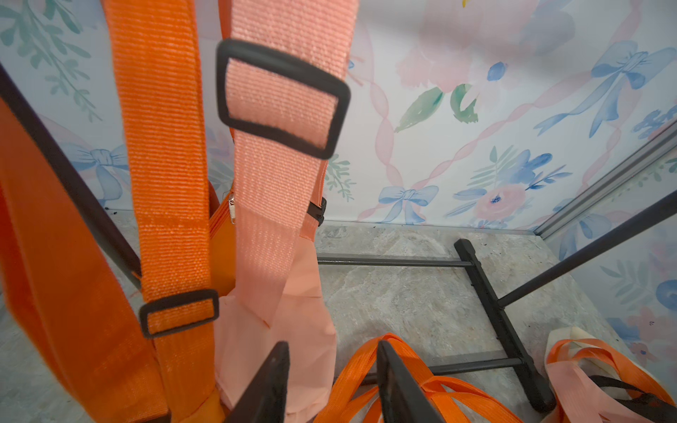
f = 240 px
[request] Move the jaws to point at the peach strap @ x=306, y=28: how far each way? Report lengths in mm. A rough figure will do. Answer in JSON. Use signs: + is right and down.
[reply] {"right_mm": -8, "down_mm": -102}
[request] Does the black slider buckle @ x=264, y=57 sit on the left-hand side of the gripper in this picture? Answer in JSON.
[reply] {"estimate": true}
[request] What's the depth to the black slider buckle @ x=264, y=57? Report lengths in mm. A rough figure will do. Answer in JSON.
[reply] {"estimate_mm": 70}
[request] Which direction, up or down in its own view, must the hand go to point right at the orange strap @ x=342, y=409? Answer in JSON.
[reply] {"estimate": "down"}
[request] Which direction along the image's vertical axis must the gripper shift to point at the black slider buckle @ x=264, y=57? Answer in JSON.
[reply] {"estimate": "up"}
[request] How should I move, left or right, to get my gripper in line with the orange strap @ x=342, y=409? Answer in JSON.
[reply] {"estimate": "right"}
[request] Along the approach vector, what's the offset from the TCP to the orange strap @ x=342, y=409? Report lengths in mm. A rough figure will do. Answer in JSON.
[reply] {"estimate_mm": 101}
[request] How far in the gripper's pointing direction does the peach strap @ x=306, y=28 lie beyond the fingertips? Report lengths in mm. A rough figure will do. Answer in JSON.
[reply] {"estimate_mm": 21}
